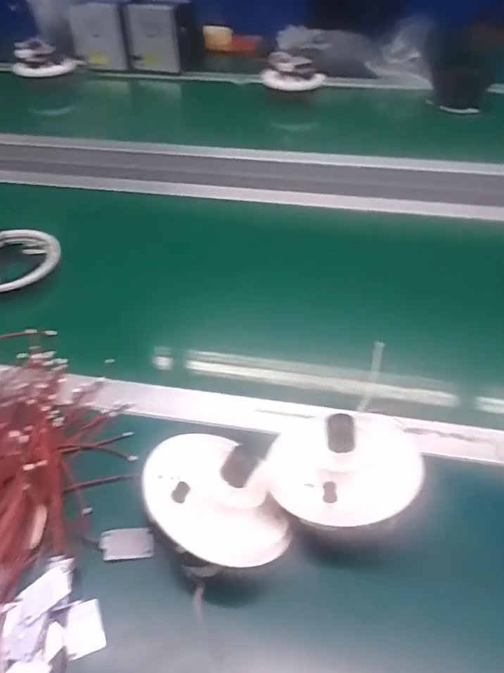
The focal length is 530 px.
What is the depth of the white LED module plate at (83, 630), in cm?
39.5
